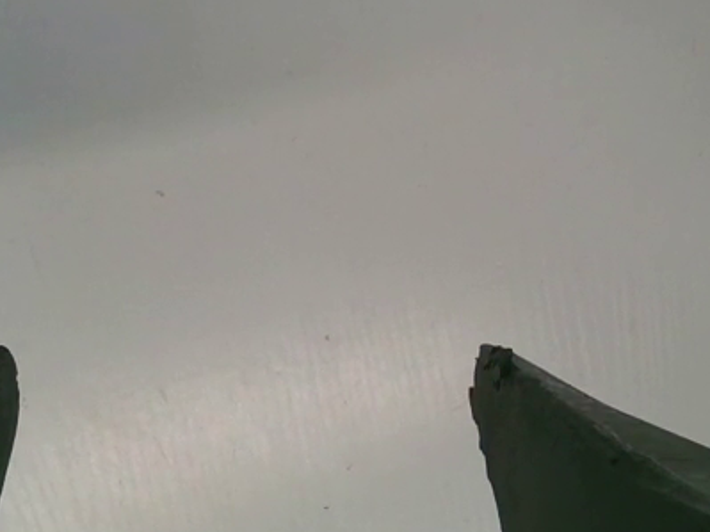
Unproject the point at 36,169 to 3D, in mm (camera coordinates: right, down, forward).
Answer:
(-101, -31, 232)

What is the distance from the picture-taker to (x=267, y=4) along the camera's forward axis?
25.4 centimetres

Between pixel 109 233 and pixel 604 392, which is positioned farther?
pixel 604 392

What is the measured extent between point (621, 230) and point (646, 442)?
9.43 inches

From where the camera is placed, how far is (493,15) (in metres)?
0.288

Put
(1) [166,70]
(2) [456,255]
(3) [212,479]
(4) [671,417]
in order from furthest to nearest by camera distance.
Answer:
1. (4) [671,417]
2. (2) [456,255]
3. (3) [212,479]
4. (1) [166,70]

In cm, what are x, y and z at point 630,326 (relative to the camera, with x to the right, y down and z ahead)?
(11.3, 2.5, 33.7)

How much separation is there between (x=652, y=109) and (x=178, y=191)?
19.4 cm

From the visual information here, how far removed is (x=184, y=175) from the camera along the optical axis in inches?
9.90

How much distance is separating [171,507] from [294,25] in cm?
17.5

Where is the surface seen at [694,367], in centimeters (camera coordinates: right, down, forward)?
(14.6, 4.4, 35.5)

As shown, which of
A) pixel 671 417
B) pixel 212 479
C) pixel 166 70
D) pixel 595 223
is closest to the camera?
pixel 166 70

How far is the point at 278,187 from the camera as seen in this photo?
26.5cm

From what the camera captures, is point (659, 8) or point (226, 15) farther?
point (659, 8)

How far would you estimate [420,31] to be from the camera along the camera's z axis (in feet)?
0.911

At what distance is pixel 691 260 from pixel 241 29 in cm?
21.5

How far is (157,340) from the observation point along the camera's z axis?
25.6 centimetres

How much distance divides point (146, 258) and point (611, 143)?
18.8 cm

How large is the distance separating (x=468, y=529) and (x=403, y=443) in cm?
5.1

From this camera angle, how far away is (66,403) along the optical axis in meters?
0.247

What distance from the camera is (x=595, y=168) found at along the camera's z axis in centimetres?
31.7

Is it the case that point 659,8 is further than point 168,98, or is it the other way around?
point 659,8

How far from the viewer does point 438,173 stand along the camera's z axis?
0.950 feet
